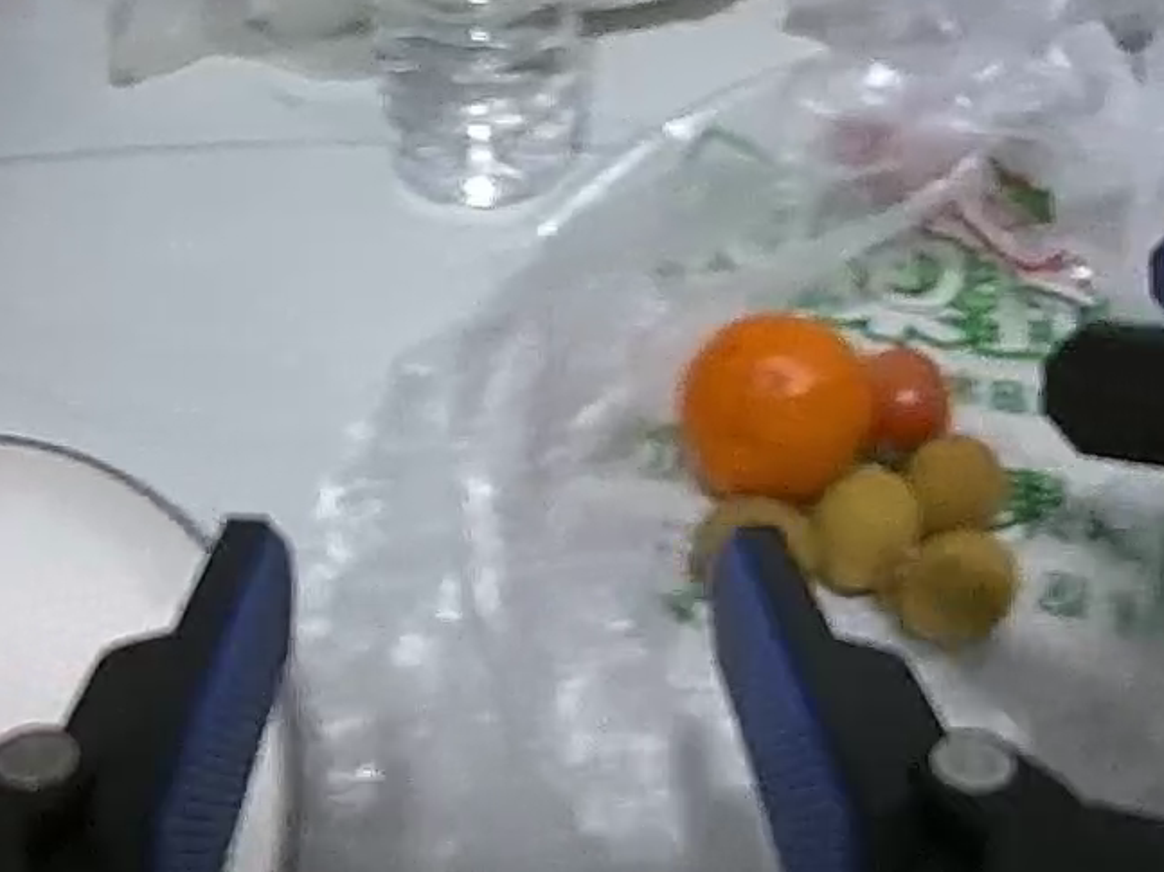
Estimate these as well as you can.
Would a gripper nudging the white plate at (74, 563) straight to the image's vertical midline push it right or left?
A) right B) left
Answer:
A
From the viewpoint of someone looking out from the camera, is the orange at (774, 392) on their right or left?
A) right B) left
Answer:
A
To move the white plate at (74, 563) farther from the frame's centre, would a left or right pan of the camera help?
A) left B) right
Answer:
B
